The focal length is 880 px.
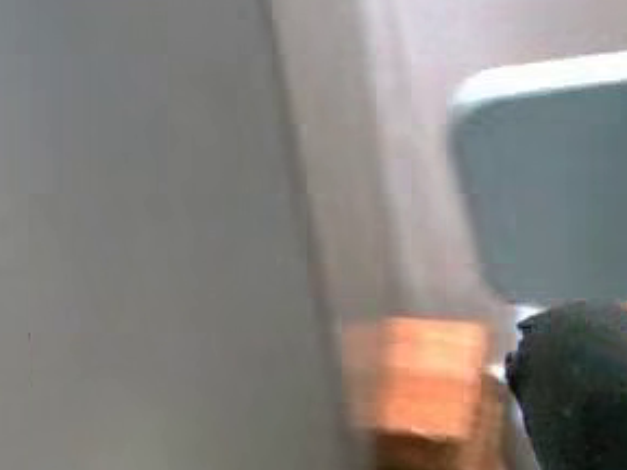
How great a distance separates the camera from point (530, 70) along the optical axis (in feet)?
1.930

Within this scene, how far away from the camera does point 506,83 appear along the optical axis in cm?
58.3

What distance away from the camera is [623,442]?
8.4cm

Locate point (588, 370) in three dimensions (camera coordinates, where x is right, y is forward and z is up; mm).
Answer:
(27, 91, -14)

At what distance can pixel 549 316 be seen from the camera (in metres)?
0.103

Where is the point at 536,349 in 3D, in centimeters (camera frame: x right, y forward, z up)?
(2.5, 10.3, -1.3)

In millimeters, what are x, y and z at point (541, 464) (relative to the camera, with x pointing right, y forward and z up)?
(25, 102, -26)

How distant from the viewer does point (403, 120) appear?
987 millimetres

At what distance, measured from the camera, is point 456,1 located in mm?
927

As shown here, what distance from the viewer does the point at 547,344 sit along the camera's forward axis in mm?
101

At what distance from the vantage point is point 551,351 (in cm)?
10.0

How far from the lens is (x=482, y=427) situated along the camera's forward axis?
36.92 inches
